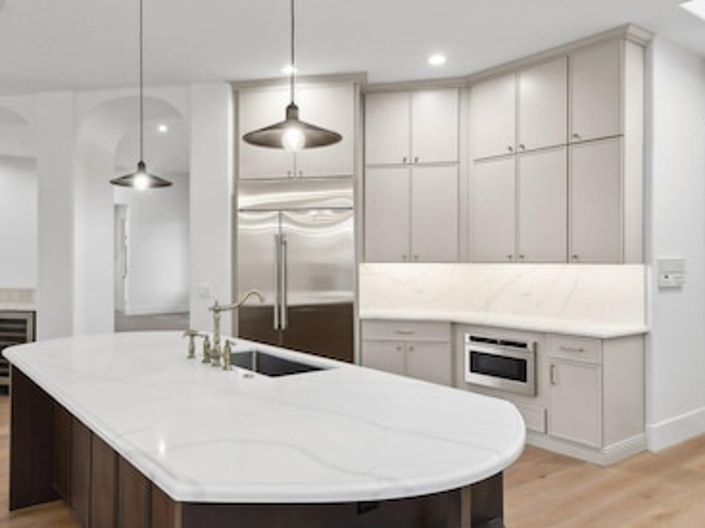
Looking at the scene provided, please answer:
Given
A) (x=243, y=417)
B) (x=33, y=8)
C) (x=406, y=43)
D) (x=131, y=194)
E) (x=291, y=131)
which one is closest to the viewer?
(x=243, y=417)

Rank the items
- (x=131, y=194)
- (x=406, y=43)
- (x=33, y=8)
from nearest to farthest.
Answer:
(x=33, y=8)
(x=406, y=43)
(x=131, y=194)

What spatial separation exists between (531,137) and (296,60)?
75.9 inches

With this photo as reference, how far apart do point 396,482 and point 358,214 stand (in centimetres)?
365

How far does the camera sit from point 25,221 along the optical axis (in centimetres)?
753

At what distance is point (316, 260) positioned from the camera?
15.3 feet

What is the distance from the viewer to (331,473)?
124 cm

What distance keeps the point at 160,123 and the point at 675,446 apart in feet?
19.5

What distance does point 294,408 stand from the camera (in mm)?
1791

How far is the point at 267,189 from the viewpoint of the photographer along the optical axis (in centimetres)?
468

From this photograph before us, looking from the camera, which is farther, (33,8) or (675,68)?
(675,68)

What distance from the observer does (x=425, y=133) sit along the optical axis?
16.4ft

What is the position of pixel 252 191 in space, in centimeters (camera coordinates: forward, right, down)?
(469, -89, -64)

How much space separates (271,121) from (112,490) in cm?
334

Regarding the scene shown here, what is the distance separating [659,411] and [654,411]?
0.08m

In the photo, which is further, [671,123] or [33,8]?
[671,123]

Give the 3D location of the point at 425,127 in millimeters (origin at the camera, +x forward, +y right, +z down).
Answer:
(5008, 605, -1209)

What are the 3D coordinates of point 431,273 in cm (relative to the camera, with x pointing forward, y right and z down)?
(533, 69, 9)

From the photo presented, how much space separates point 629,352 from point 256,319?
2758 mm

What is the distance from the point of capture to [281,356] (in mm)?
2729

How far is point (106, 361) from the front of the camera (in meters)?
2.41

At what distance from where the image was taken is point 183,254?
10.9 m

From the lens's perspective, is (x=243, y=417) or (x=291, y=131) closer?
(x=243, y=417)
